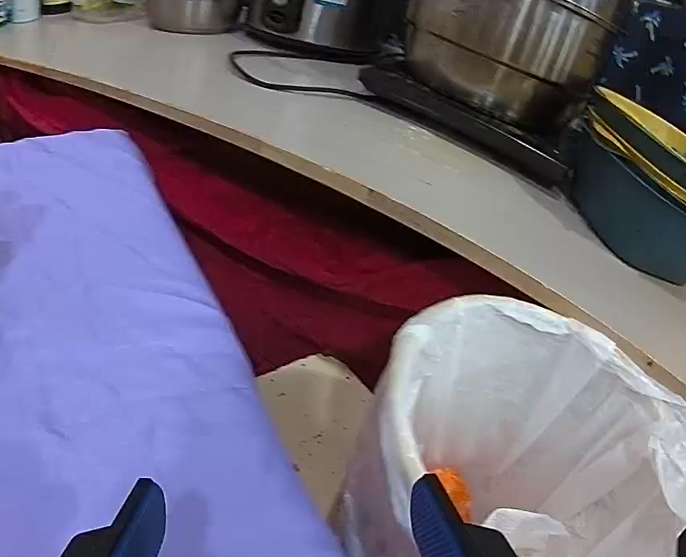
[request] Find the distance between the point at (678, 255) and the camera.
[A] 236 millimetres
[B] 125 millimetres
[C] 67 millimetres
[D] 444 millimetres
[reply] [D]
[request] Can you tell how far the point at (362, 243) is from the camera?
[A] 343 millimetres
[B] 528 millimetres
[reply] [B]
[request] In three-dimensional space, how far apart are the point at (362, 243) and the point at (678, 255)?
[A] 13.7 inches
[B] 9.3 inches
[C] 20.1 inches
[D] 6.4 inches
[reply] [A]
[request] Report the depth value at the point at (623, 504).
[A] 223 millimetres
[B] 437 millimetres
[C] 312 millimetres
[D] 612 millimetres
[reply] [C]
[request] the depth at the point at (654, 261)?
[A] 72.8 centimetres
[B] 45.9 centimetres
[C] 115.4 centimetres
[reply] [B]
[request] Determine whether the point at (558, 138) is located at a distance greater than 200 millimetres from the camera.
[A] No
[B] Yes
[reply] [B]
